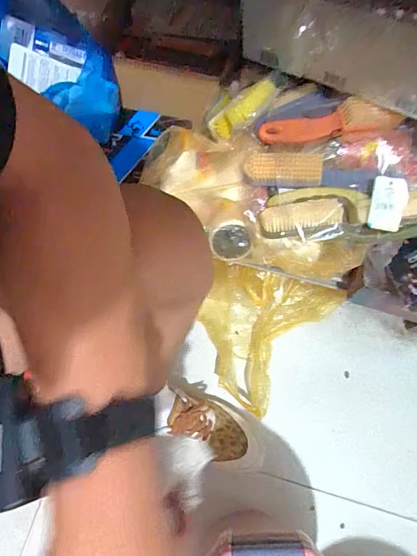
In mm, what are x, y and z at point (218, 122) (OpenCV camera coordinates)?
(14, -215, 503)

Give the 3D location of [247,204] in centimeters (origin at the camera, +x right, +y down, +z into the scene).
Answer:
(5.7, -10.6, 52.6)

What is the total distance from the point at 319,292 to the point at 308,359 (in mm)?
146

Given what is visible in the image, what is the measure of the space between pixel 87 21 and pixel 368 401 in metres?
0.805

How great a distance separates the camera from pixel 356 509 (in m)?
0.622

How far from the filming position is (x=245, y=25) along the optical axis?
0.469 m

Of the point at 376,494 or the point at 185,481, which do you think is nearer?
the point at 185,481

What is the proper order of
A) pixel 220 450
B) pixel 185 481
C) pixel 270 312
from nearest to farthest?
1. pixel 185 481
2. pixel 220 450
3. pixel 270 312

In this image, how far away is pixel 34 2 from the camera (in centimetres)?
52.4

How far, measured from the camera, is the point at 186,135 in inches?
19.26

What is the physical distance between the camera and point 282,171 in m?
0.487

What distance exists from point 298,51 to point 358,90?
0.106 meters

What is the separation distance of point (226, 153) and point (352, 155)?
6.91 inches

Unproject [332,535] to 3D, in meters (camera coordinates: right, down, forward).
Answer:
(0.210, 0.436, 0.614)

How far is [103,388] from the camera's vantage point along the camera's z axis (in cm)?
18.2

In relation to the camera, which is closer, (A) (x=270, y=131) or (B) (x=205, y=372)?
(A) (x=270, y=131)

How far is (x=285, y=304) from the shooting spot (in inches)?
26.72

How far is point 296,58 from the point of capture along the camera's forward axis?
0.527 metres

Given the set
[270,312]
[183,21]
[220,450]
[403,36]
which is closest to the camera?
[403,36]

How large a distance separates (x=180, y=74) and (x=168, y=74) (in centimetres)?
2.0

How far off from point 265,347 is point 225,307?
0.108 metres

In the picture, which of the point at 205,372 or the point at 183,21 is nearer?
the point at 183,21

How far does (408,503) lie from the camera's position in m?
0.620
